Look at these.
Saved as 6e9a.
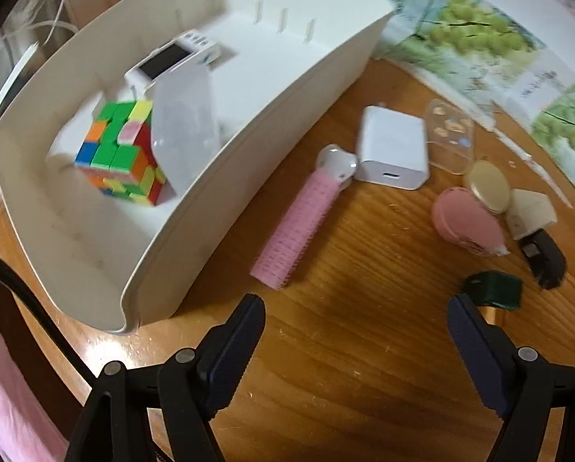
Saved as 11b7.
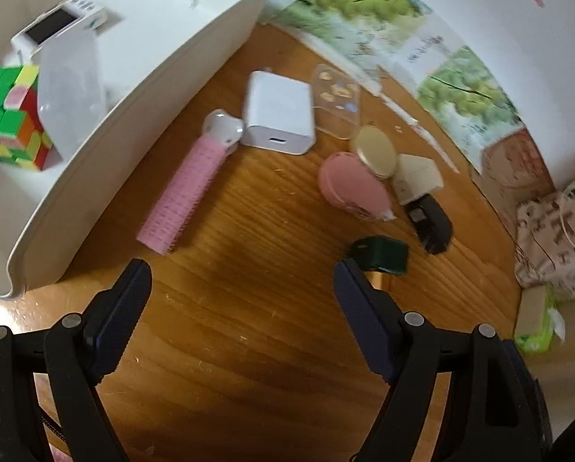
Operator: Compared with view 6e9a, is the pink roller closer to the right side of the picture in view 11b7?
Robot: No.
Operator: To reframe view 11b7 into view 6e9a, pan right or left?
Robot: Left.
